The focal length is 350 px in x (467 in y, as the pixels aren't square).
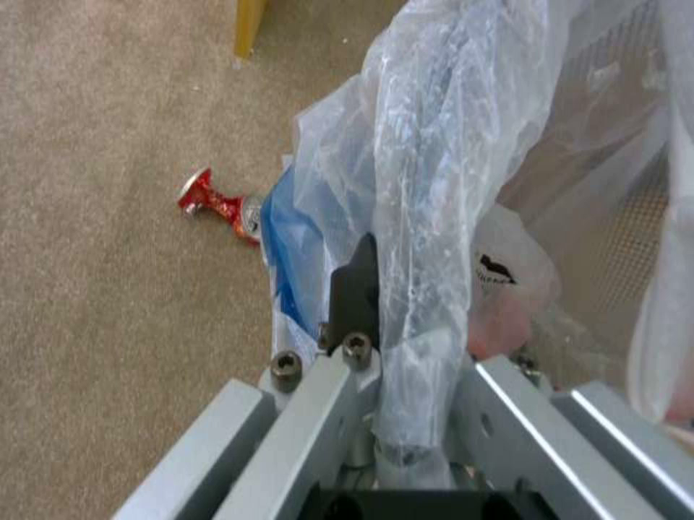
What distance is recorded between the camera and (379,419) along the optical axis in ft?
0.313

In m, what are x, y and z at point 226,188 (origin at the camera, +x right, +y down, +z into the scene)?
(-0.181, -0.085, 0.531)

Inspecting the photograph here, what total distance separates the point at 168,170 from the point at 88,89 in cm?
15.4

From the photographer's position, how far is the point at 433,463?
0.092 meters

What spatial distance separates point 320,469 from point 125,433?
39.4cm

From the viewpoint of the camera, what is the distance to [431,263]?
99mm

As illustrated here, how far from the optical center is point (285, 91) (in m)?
0.659

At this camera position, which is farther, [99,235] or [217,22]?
[217,22]

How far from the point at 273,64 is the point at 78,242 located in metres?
0.407

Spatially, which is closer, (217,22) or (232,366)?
(232,366)

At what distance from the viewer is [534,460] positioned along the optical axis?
0.238ft

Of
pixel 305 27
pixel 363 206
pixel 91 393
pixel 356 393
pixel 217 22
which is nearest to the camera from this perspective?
pixel 356 393

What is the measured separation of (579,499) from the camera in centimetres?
6.3

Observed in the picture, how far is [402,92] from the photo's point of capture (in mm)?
107

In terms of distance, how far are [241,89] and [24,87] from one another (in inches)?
11.70

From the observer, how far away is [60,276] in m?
0.411

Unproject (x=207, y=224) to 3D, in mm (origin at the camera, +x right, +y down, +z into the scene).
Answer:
(-197, -42, 498)

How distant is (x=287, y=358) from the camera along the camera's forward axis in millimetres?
98

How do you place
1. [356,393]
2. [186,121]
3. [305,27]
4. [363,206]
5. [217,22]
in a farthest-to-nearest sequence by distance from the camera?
[305,27]
[217,22]
[186,121]
[363,206]
[356,393]

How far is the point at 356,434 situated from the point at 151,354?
1.302 ft

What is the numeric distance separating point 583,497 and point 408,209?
0.208 ft

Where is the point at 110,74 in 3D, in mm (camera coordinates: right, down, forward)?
(-364, -219, 539)

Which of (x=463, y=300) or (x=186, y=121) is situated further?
(x=186, y=121)
